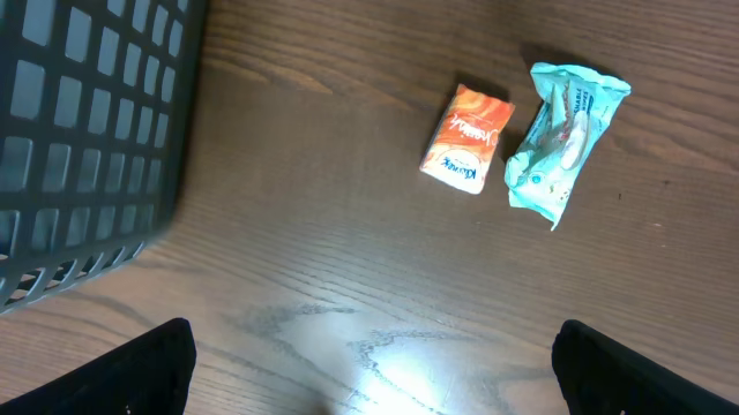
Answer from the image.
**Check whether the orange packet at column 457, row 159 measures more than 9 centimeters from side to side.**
no

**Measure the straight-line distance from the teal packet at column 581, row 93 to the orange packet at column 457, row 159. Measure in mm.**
Roughly 99 millimeters.

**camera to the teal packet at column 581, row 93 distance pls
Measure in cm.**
About 26.9 centimeters.

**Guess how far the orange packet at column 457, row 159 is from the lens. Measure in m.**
Around 0.288 meters.

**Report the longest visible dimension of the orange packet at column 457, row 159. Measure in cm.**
around 7.3 centimeters

